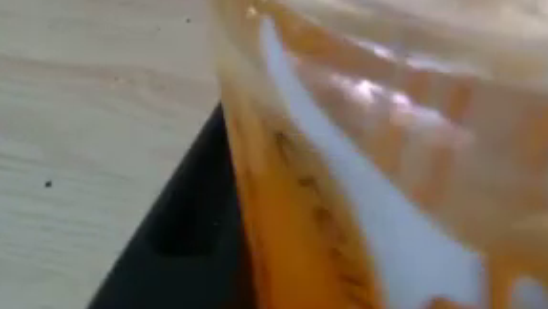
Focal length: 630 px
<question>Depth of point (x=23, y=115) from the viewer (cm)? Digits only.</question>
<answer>34</answer>
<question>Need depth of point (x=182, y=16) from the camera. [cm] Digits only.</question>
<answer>40</answer>
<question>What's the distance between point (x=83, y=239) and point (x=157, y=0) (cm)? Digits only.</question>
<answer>19</answer>
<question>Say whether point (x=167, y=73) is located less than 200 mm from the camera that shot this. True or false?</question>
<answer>false</answer>
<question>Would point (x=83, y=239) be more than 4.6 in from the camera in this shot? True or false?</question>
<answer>true</answer>
